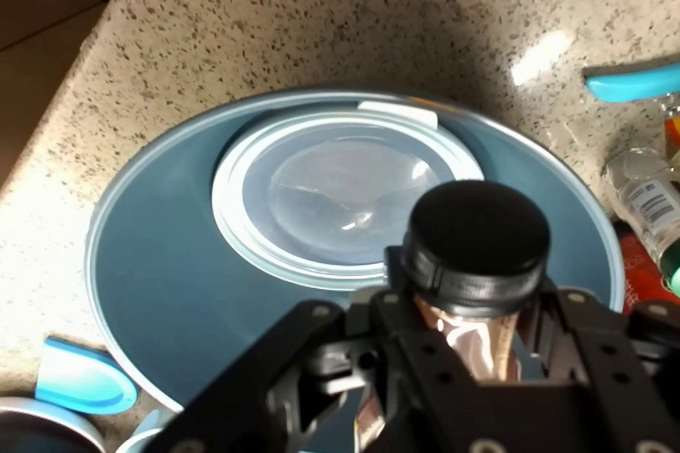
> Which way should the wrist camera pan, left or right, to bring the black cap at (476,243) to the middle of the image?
right
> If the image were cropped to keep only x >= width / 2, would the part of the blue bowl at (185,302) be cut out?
yes
